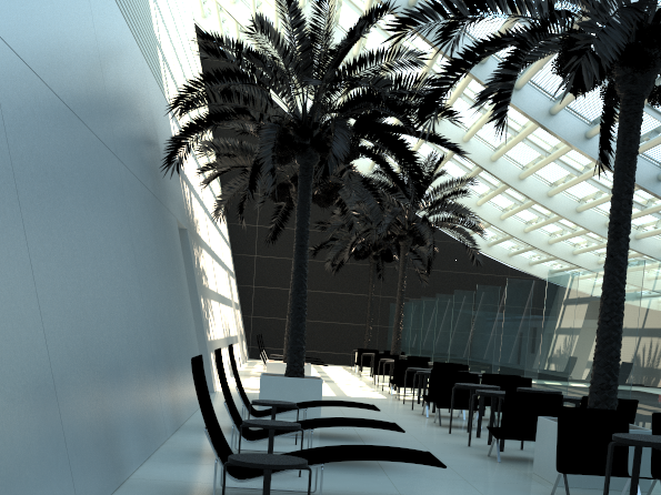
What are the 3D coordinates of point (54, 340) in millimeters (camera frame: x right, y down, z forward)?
(-1896, 637, 6741)

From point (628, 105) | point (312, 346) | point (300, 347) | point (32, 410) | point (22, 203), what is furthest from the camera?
point (312, 346)

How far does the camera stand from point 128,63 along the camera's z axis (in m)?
14.5

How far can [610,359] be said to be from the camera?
33.7ft

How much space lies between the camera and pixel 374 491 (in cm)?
864

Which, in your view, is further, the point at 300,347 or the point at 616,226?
the point at 300,347

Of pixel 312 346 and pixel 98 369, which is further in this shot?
pixel 312 346

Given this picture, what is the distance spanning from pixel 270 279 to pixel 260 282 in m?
0.43

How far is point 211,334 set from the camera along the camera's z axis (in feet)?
70.6

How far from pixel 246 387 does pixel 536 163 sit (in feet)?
34.5

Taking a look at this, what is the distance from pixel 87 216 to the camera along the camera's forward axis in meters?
8.93

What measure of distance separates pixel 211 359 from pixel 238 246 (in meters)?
20.5

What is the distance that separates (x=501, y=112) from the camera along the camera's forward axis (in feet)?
30.7

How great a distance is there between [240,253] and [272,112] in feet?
62.1

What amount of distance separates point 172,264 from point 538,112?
10.3 metres

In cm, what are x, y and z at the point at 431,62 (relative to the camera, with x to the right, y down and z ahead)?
(243, -429, 2457)

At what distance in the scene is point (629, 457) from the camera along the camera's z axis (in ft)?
32.0

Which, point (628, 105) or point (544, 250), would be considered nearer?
point (628, 105)

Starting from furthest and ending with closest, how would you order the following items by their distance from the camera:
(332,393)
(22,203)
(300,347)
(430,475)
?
1. (332,393)
2. (300,347)
3. (430,475)
4. (22,203)

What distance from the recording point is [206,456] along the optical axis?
33.3 ft

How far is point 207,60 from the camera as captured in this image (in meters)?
41.2

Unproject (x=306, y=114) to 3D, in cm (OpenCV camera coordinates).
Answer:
(-38, -201, 1600)

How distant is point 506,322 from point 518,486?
9.01 meters
